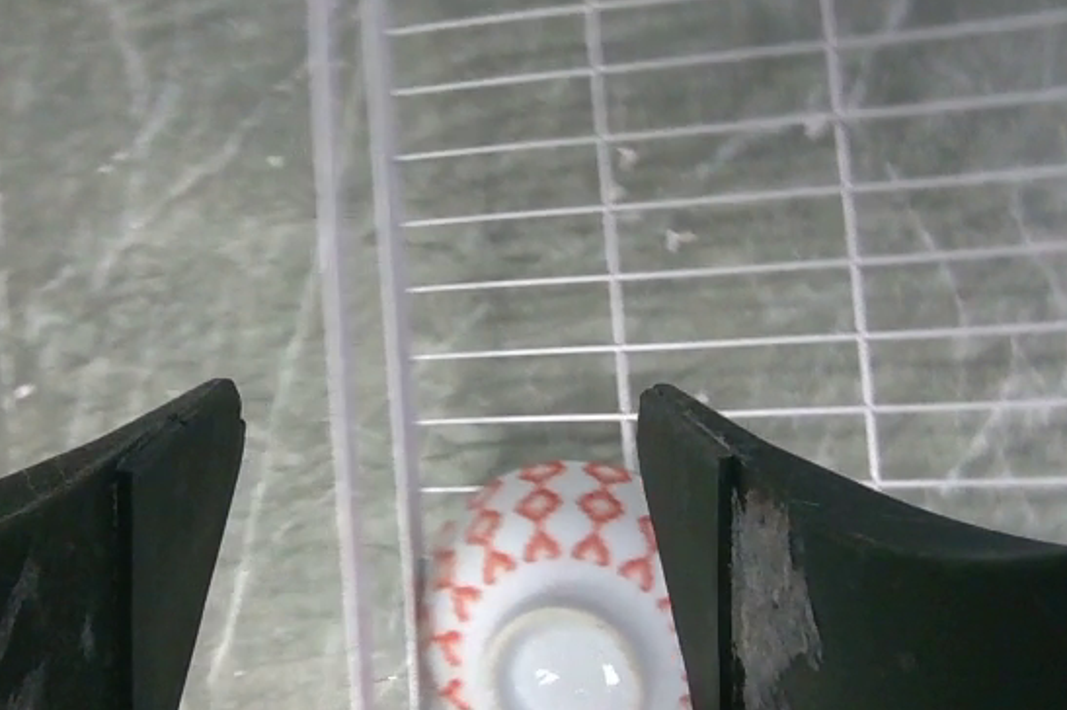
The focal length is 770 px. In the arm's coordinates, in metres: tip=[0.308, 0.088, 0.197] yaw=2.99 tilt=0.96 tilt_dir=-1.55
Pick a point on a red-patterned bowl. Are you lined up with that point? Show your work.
Red-patterned bowl: pixel (562, 634)
Spot straight below the gripper: (560, 370)
Gap right in the image ≈ 0.012 m
Gap up in the image ≈ -0.079 m
Image right, in the arm's axes = (cos(yaw), sin(yaw)) = (cos(2.99), sin(2.99)) = (-0.989, 0.151)
Image up, in the arm's axes = (-sin(yaw), cos(yaw)) = (-0.151, -0.989)
Move = gap right · image right + gap up · image up = 0.012 · (-0.989, 0.151) + (-0.079) · (-0.151, -0.989) = (0.000, 0.080) m
Goal = tip + move = (0.308, 0.088) + (0.000, 0.080) = (0.308, 0.168) m
Distance to move = √(0.000² + 0.080²) = 0.080 m
Lined up (within 0.02 m)? 0.080 ≥ 0.02, so no
